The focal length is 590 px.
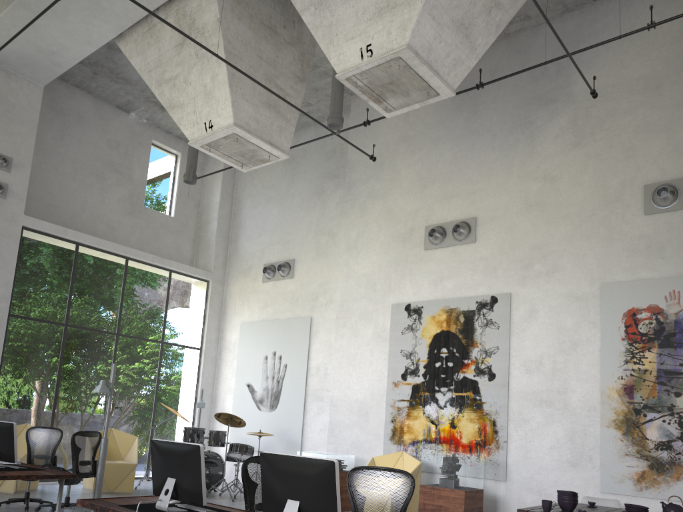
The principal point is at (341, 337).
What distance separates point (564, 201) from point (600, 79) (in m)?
1.99

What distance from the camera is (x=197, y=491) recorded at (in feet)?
15.1

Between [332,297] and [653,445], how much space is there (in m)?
6.90

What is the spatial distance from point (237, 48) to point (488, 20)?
3.73 meters

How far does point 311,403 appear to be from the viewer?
12.6 meters

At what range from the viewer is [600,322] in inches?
340

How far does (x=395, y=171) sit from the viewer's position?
38.0ft

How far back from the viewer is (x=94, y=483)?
10.7m

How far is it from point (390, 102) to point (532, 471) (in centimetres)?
578

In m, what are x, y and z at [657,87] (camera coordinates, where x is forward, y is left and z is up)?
(8.67, -4.68, 3.71)

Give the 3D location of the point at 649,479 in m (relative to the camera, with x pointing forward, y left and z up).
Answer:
(7.89, -4.15, -1.91)

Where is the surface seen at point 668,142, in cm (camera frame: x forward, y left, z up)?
(845, -472, 282)

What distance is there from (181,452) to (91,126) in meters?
11.2

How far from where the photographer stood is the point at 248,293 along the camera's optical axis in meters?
14.5

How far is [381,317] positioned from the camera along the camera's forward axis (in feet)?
36.8

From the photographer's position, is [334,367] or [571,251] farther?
[334,367]

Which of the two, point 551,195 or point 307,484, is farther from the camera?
point 551,195

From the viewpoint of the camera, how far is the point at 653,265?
8.31m

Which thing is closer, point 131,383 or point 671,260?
point 671,260

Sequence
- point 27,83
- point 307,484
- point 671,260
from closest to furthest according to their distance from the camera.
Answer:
point 307,484, point 671,260, point 27,83

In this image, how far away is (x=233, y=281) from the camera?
14.9m

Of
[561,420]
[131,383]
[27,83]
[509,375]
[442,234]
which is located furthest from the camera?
[131,383]

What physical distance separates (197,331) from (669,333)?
30.3 metres
